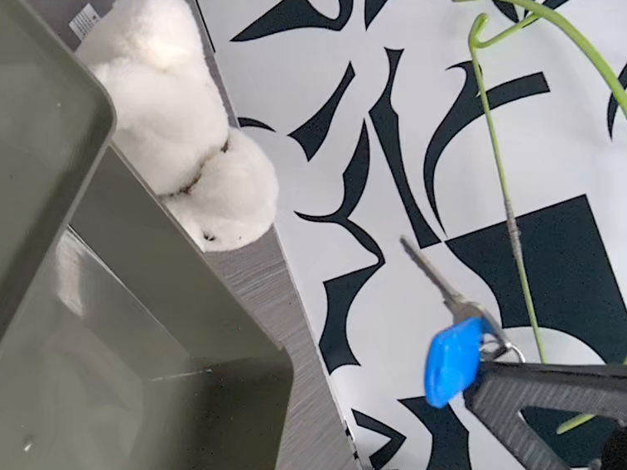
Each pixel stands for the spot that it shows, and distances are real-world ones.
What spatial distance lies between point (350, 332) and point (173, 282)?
537mm

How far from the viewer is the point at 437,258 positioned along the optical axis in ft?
2.37

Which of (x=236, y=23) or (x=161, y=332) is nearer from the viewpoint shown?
(x=161, y=332)

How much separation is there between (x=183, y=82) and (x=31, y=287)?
1.038 feet

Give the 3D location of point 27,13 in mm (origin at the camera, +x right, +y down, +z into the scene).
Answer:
(-102, -75, 189)

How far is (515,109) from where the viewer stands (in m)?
0.67

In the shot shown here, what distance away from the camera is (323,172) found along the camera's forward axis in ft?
2.52

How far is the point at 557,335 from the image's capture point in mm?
680

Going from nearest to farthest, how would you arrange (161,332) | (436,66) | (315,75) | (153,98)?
(161,332)
(153,98)
(436,66)
(315,75)

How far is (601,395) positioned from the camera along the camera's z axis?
200mm

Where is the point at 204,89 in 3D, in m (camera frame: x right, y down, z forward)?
(-0.092, -0.111, 0.464)

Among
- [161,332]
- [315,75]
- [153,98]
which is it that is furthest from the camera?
[315,75]

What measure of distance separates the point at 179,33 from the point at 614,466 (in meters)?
0.38

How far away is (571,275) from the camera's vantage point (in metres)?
0.67

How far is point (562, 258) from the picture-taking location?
2.189ft

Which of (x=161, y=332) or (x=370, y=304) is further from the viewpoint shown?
(x=370, y=304)

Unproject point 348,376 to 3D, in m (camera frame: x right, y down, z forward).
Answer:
(0.043, 0.186, 0.797)

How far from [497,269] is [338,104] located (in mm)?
258

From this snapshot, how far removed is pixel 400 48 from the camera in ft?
2.31

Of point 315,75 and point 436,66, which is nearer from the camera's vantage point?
point 436,66

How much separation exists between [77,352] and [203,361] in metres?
0.09

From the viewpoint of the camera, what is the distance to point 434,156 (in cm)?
70.6

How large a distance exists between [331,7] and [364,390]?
18.06 inches
